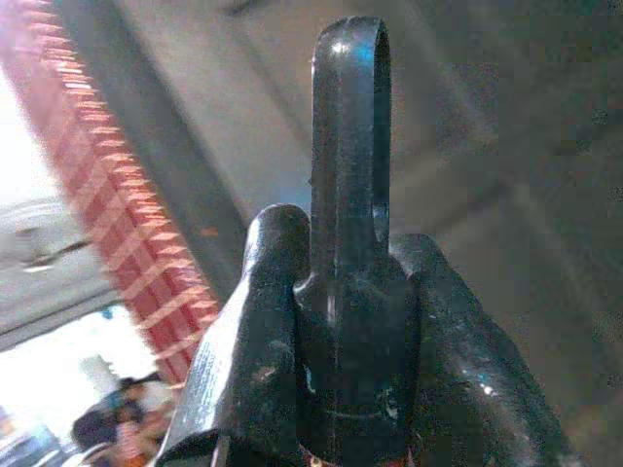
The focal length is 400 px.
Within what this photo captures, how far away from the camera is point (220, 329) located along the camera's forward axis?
0.062 m

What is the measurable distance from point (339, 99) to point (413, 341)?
4.0cm

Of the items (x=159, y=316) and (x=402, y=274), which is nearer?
(x=402, y=274)

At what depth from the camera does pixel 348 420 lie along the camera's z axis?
0.212 ft

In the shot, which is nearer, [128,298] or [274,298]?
[274,298]

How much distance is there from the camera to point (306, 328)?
0.066 meters

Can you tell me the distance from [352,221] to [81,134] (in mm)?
569

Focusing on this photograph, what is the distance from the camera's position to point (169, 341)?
0.515 metres

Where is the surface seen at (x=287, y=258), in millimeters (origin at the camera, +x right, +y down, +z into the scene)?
(-5, 5, 74)

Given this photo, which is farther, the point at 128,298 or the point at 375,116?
the point at 128,298

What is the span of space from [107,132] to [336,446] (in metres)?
0.545

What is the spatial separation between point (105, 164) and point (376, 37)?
52.6 centimetres

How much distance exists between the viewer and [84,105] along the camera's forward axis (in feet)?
1.689

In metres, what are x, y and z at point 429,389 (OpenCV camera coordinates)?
(0.017, 0.024, 0.060)

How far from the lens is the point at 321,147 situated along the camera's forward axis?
63 millimetres

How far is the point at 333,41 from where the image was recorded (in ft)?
0.205

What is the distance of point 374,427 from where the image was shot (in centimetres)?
6.5

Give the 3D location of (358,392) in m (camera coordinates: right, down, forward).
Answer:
(0.007, 0.026, 0.063)

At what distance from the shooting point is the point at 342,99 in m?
0.061

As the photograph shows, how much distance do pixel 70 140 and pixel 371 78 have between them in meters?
0.589

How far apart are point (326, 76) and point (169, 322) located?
50.0 cm
